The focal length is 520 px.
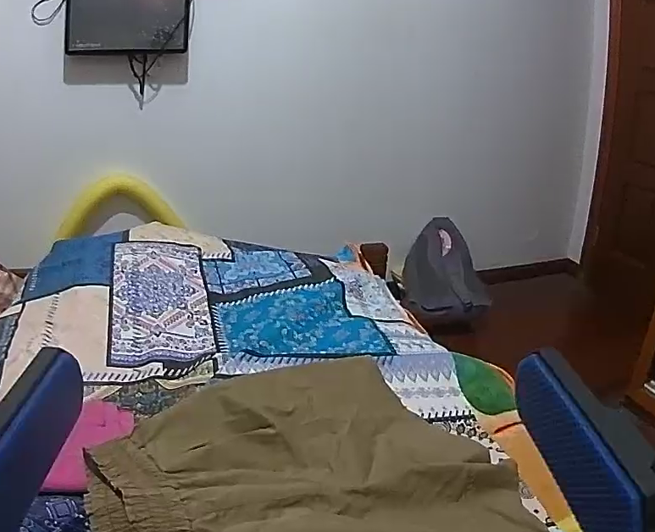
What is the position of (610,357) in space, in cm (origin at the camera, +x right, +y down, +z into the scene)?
(110.3, 38.1, 180.3)

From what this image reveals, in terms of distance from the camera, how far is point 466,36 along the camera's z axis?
1.87 meters

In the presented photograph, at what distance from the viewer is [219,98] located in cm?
164.2

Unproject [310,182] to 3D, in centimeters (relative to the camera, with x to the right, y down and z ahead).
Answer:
(-6.1, -30.3, 187.3)

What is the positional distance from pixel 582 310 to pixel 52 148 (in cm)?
223.4

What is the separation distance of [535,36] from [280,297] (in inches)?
71.50

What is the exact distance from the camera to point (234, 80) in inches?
64.39

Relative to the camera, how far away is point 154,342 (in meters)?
0.76

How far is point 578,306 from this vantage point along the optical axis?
7.243 feet

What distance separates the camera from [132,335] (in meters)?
0.76

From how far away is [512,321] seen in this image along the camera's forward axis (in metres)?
2.04

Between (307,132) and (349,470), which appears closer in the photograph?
(349,470)

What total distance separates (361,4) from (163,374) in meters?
1.50

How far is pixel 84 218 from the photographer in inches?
63.18

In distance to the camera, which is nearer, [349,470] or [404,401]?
[349,470]

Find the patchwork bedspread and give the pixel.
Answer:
(280, 311)

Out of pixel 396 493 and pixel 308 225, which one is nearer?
pixel 396 493

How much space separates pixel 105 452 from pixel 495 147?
2014 millimetres
